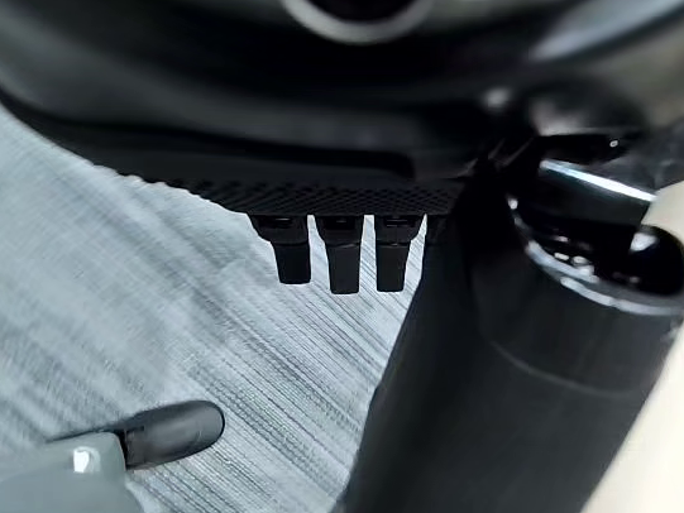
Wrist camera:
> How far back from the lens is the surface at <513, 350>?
7.1 centimetres.
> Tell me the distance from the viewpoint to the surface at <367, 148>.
6.2 centimetres.
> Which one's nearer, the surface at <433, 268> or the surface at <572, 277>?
The surface at <572, 277>.
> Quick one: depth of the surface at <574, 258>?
6.4 centimetres.
